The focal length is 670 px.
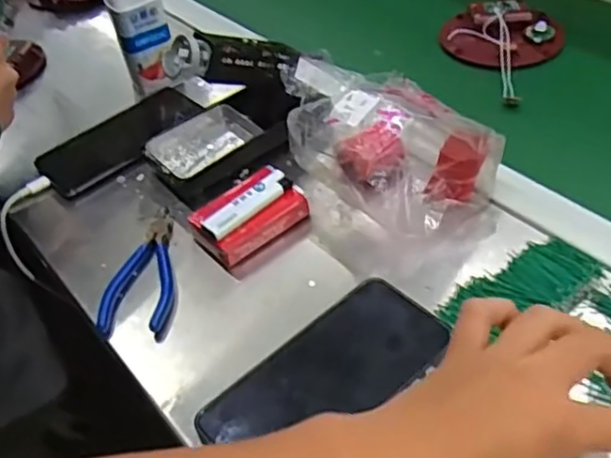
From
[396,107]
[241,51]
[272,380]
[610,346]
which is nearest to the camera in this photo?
[610,346]

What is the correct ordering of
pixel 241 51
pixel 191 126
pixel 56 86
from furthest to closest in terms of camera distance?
pixel 56 86 → pixel 191 126 → pixel 241 51

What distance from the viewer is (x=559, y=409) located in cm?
31.6

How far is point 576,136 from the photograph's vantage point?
0.614 m

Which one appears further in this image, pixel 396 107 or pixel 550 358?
pixel 396 107

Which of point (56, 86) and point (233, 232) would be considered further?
point (56, 86)

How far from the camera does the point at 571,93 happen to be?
0.629 metres

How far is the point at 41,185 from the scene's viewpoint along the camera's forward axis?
23.82 inches

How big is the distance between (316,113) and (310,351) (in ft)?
0.656

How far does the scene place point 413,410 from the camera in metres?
0.318

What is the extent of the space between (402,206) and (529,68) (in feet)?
0.862

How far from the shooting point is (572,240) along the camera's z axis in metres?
0.501

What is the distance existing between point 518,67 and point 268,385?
42.0 centimetres

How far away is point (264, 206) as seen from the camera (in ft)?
1.709

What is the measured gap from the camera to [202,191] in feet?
1.917

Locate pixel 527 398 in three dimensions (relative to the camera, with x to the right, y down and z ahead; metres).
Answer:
(0.104, 0.079, 0.318)

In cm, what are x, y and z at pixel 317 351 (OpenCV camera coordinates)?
(0.8, 8.1, 44.4)

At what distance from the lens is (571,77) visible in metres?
0.640

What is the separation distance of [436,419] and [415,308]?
5.87 inches

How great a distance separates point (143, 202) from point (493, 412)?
1.244ft

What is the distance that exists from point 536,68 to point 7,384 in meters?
0.622

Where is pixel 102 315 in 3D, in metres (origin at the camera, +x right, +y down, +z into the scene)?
(-0.150, 0.064, 0.489)
